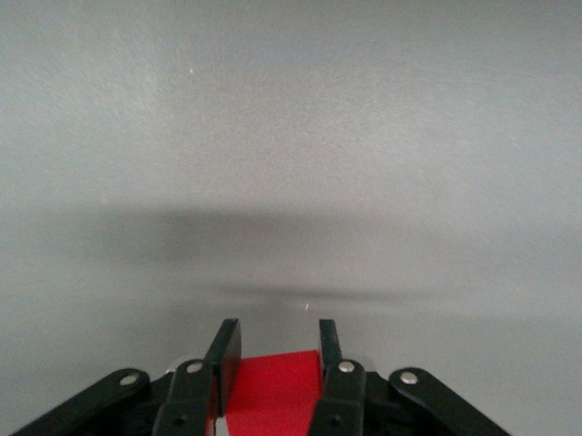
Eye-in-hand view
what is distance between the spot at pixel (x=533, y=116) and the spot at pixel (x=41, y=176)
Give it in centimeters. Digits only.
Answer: 27.8
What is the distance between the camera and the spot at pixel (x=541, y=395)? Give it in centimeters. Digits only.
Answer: 21.3
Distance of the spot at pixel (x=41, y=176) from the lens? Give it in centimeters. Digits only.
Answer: 20.5
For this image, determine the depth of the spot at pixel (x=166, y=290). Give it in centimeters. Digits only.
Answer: 21.2
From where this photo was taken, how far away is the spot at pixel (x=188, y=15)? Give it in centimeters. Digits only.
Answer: 18.9
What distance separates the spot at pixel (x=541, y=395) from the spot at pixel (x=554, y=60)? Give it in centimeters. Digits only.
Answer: 19.4
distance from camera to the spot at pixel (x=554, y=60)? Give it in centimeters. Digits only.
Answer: 18.5
